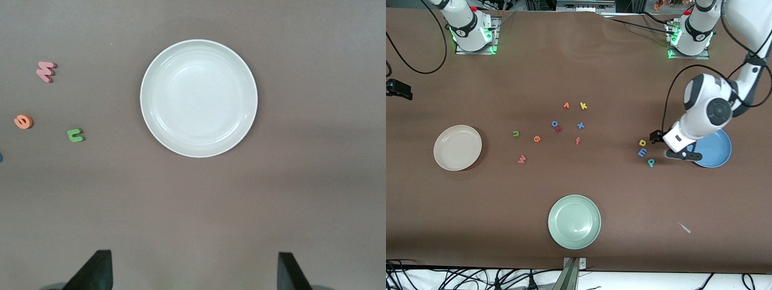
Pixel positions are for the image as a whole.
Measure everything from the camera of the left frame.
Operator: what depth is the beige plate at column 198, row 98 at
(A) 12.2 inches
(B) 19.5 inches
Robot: B
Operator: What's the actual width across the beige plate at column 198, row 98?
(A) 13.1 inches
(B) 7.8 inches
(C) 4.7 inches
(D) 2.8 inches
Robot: B
